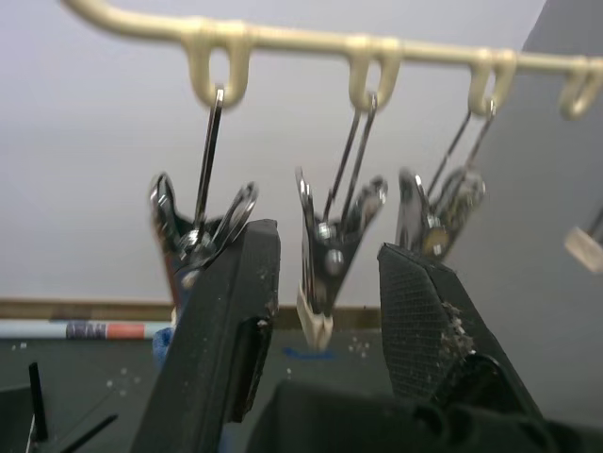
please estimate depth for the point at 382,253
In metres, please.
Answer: I'd estimate 0.10 metres.
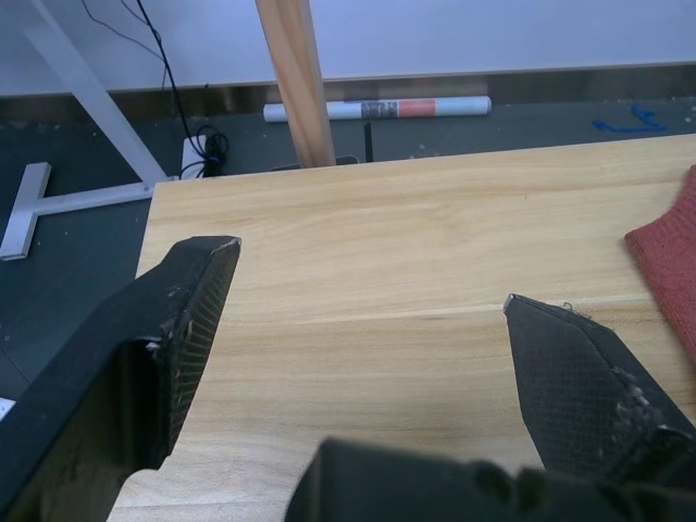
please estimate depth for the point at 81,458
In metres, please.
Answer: I'd estimate 0.06 metres.
